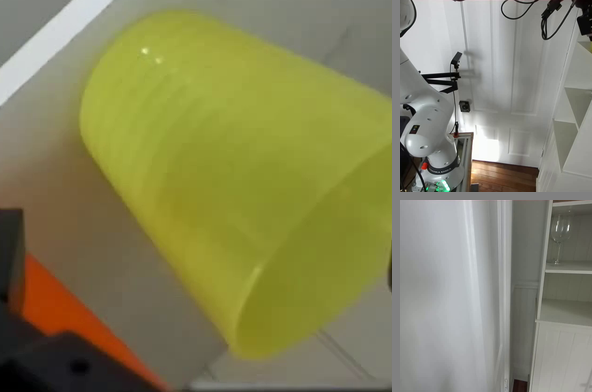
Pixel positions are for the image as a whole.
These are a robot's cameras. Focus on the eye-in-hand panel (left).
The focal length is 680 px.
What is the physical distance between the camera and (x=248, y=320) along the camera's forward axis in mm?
185

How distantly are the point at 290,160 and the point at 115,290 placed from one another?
15.0 cm

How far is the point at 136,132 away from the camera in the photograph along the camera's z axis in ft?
0.641

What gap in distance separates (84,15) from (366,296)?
311 millimetres

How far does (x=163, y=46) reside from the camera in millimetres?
201

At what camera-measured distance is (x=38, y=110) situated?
202mm

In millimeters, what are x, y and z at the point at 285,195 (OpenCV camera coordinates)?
(21, 0, 170)

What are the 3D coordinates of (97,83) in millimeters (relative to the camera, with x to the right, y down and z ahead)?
(-30, -34, 205)

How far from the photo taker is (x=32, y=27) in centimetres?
49.7

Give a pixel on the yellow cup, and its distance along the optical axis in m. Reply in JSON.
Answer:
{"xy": [218, 132], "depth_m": 0.182}

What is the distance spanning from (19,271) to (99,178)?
107 millimetres

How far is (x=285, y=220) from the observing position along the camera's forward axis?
169mm

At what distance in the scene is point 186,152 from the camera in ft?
0.606

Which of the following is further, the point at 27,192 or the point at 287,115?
the point at 27,192

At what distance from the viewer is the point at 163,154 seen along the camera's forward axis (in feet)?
0.620

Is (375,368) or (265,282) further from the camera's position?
(375,368)
